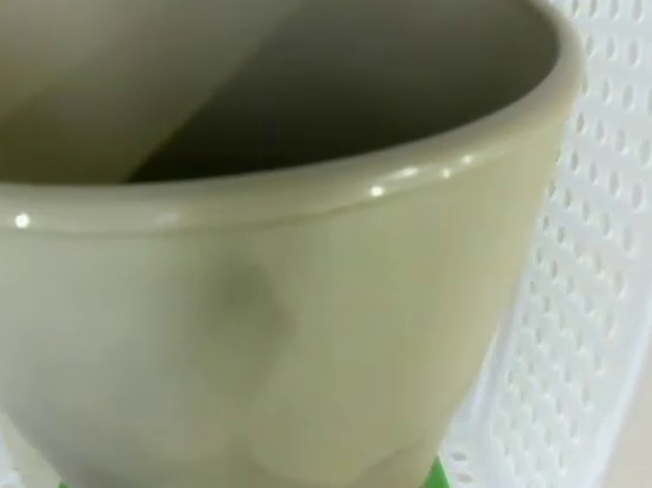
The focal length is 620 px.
(1) depth of the basket at pixel 632,102
In metres, please. Answer in a sentence.
Solution: Judging by eye, the basket at pixel 632,102 is 0.152 m from the camera.
(2) How much distance lies between the spot at pixel 545,337 and the basket at pixel 632,102, point to point, in metres? Reply in plain English.
Solution: Straight-line distance, the spot at pixel 545,337 to the basket at pixel 632,102: 0.082 m.
(3) The spot at pixel 526,380 vs the spot at pixel 586,431, which is nearer the lens? Answer in a sentence.
Solution: For the spot at pixel 526,380 versus the spot at pixel 586,431, closer to the camera is the spot at pixel 586,431.
(4) Camera distance of the spot at pixel 600,432, in metres? Tell me briefly.
Solution: The spot at pixel 600,432 sits 0.157 m from the camera.
(5) I'd like to know the distance between the spot at pixel 596,249 and the spot at pixel 586,431. In metres, please. Answer in a sentence.
Solution: The distance separating the spot at pixel 596,249 and the spot at pixel 586,431 is roughly 0.052 m.
(6) Give the depth of the spot at pixel 588,388 relative to the camera. In metres, please. Answer in a sentence.
Solution: The range from the camera to the spot at pixel 588,388 is 0.166 m.
(7) Measured from the camera, is the spot at pixel 596,249 farther than the spot at pixel 545,337?
Solution: no
